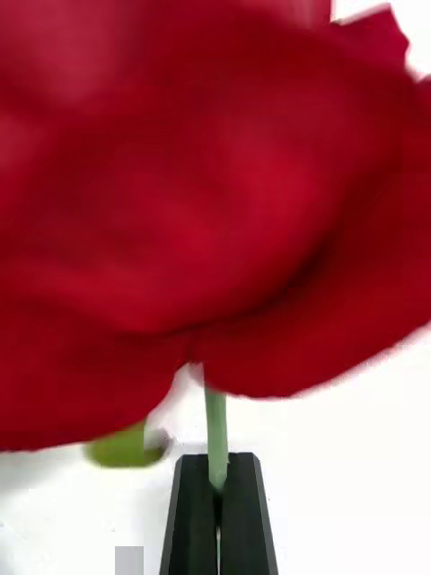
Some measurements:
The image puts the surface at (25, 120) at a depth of ninety-three millimetres.
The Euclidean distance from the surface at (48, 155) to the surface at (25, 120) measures ten millimetres.
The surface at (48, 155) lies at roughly ninety-four millimetres from the camera.
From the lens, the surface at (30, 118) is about ninety-three millimetres away.
